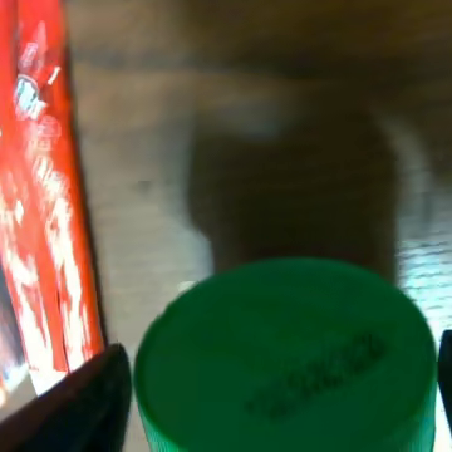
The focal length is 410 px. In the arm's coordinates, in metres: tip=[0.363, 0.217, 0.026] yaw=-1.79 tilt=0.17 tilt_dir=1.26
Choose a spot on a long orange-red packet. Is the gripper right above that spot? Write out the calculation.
Long orange-red packet: at (0, 35)
Going straight down, the gripper lands at: (274, 373)
Error right in the image ~ -0.074 m
Error up in the image ~ 0.073 m
Image right, in the arm's axes = (cos(yaw), sin(yaw)) = (cos(-1.79), sin(-1.79)) = (-0.217, -0.976)
Image up, in the arm's axes = (-sin(yaw), cos(yaw)) = (0.976, -0.217)
Move = error right * image right + error up * image up = -0.074 * (-0.217, -0.976) + 0.073 * (0.976, -0.217) = (0.087, 0.056) m
Target = tip + move = (0.363, 0.217) + (0.087, 0.056) = (0.450, 0.273) m
Distance to move = sqrt(0.087**2 + 0.056**2) = 0.103 m
Lined up (within 0.02 m)? 0.103 >= 0.02, so no
